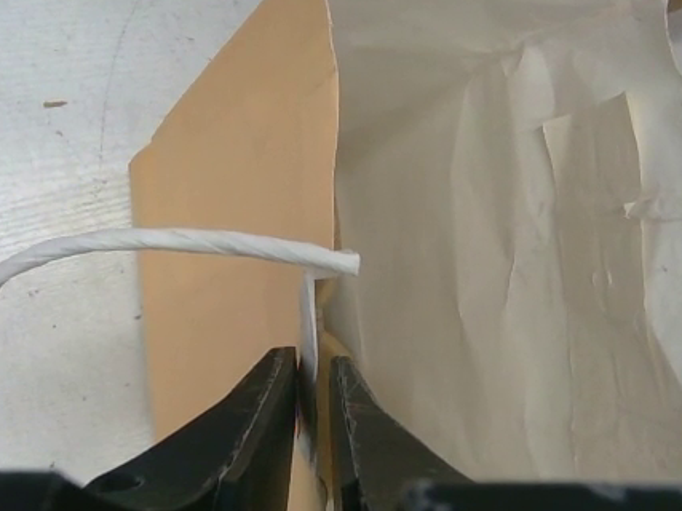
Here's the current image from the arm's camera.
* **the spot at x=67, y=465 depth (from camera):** 0.355 meters.
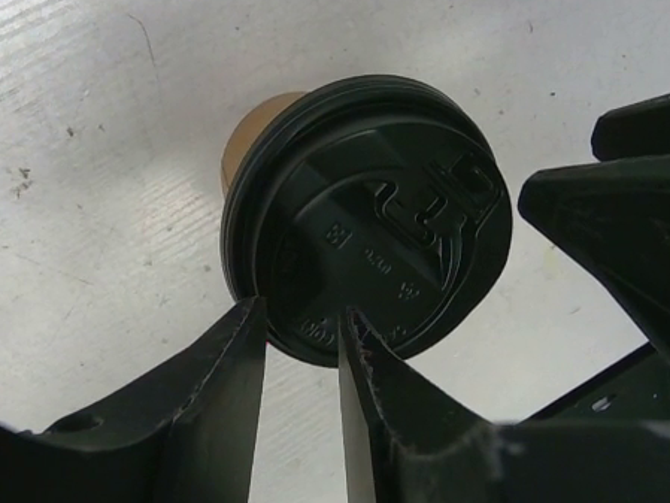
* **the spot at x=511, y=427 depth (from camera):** 0.034 meters.
